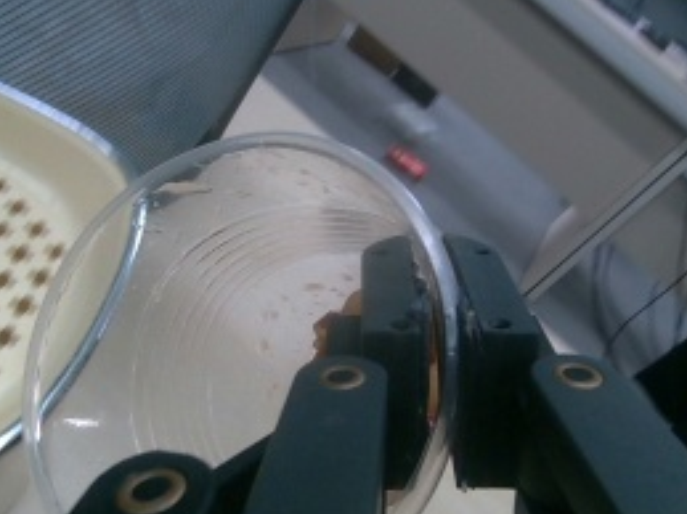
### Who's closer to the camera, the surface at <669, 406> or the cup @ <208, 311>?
cup @ <208, 311>

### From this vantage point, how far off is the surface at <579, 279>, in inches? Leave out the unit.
78

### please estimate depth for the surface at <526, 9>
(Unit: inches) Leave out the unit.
55

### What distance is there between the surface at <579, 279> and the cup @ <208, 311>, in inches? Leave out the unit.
79

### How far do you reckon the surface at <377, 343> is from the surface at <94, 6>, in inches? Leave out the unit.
9

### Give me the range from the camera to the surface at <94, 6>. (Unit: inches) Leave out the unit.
10

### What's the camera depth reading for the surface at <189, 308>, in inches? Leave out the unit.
6

